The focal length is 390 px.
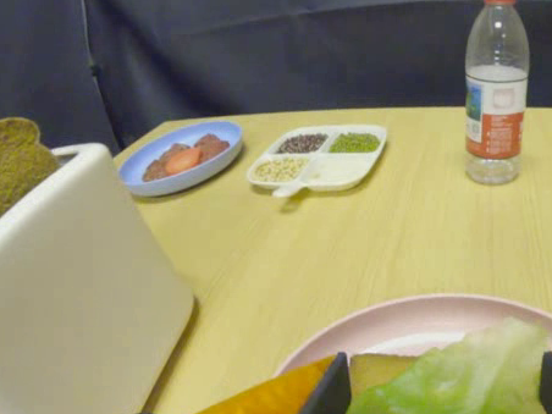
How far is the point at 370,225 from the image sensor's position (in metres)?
0.371

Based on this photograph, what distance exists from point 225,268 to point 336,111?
1.375ft

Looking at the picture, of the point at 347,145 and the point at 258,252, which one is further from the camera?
the point at 347,145

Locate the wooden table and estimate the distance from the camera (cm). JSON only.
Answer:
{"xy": [420, 241], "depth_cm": 33.0}

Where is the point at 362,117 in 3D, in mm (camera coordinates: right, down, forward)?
(136, -167, 621)

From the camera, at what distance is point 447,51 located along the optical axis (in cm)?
63.1

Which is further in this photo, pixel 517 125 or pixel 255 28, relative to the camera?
pixel 255 28

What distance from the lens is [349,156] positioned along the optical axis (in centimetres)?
47.1

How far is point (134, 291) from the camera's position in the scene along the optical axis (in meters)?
0.257

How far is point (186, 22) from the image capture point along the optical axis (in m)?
0.781

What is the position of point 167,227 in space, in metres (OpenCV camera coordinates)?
(-0.134, 0.028, 0.462)

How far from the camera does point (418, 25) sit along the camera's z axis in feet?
2.047

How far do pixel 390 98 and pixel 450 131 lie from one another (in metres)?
0.245

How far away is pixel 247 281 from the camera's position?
0.346 metres

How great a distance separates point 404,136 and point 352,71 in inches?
10.71

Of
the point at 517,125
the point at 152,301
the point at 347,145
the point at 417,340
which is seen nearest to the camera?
the point at 417,340

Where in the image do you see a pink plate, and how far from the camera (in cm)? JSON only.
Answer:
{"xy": [445, 313], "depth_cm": 23.0}

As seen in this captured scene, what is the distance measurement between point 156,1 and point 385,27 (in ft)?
1.788

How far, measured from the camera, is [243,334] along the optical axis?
0.294 meters

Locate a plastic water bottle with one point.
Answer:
(496, 83)

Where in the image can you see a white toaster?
(55, 303)
